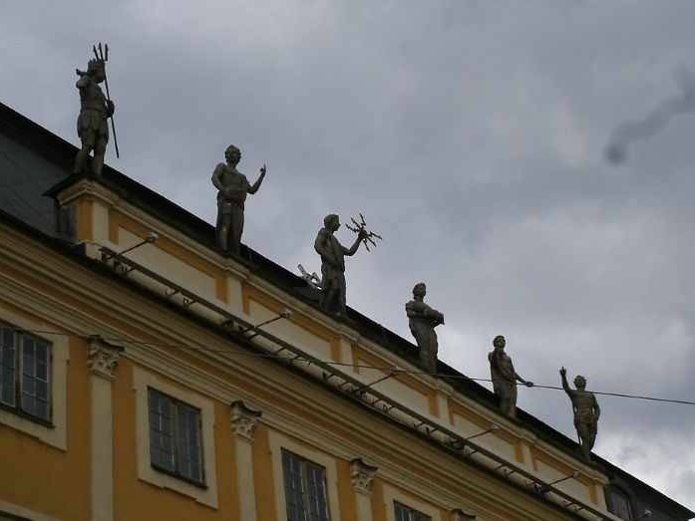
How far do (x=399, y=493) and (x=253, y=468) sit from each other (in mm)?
4046

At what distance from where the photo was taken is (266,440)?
906 inches

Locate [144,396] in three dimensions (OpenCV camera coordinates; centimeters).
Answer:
(-298, 200, 2103)

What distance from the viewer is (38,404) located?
19.3 meters

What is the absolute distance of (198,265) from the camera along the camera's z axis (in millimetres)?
23657

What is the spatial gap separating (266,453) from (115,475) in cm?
361

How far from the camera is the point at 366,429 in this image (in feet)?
82.6

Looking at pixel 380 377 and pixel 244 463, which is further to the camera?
pixel 380 377

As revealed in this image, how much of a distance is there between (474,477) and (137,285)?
9.15m

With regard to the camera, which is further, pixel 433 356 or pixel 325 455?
pixel 433 356

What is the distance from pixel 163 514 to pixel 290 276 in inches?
335

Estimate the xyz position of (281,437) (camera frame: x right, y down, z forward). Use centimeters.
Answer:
(-107, 288, 2333)

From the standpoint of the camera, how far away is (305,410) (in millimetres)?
24000

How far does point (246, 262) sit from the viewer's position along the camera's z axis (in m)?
24.3

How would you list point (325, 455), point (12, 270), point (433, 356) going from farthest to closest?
point (433, 356)
point (325, 455)
point (12, 270)

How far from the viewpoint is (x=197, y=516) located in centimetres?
2080

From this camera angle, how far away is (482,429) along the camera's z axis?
28999 mm

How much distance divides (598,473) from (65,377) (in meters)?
16.2

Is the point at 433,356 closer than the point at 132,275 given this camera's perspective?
No

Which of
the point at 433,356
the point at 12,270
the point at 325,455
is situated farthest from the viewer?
the point at 433,356

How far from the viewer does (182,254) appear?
23438mm

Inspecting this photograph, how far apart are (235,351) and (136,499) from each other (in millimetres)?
3740

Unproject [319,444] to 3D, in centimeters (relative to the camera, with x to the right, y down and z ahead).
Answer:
(-47, 309, 2406)
